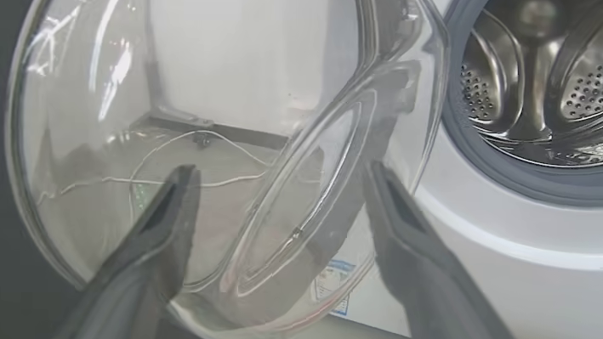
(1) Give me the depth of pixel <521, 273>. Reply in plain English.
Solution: The camera is separated from pixel <521, 273> by 560 millimeters.
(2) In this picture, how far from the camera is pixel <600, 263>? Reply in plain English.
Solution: The distance between the lens and pixel <600, 263> is 527 millimeters.
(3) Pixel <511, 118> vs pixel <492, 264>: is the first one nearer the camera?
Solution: No.
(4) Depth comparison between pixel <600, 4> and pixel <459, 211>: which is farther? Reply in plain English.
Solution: Out of pixel <600, 4> and pixel <459, 211>, the one further from the camera is pixel <600, 4>.
